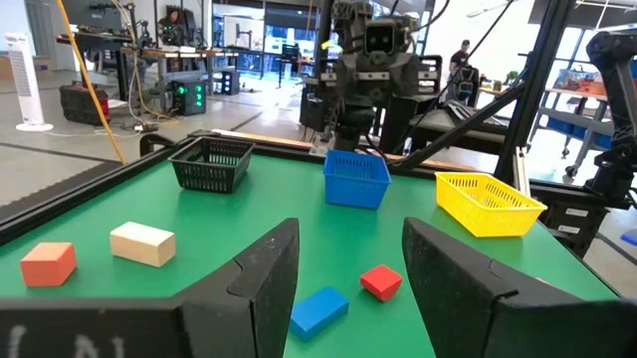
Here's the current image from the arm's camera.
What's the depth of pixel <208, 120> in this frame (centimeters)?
It's 359.2 cm away.
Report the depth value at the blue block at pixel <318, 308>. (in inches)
About 12.1 in from the camera.
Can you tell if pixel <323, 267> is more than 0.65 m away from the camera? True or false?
false
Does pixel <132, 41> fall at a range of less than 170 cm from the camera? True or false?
false
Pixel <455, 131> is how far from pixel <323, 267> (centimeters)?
About 47.6 cm, straight-line.
